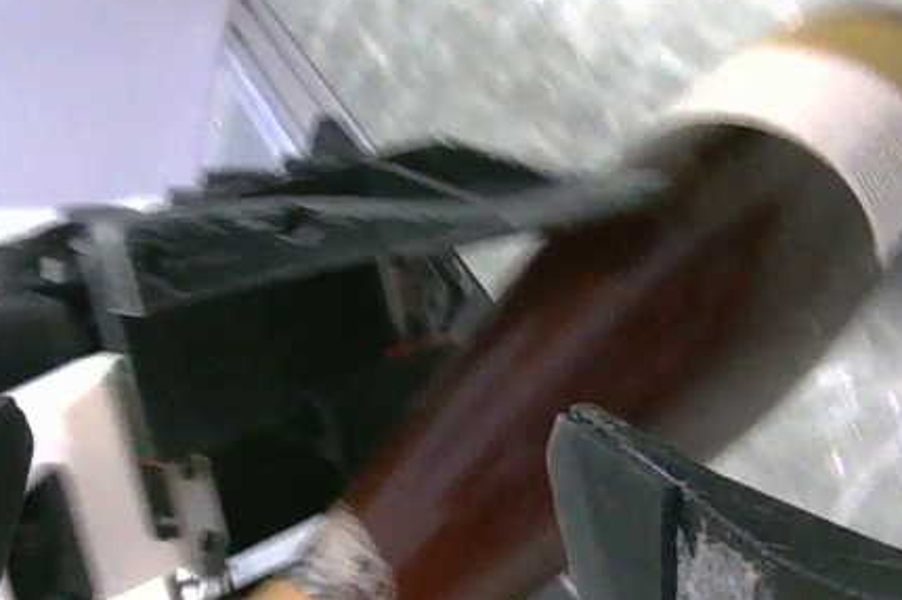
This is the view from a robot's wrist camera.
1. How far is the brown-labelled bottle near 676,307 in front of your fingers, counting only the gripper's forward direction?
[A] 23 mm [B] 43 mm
B
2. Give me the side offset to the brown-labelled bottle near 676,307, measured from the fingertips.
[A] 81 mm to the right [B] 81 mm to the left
A
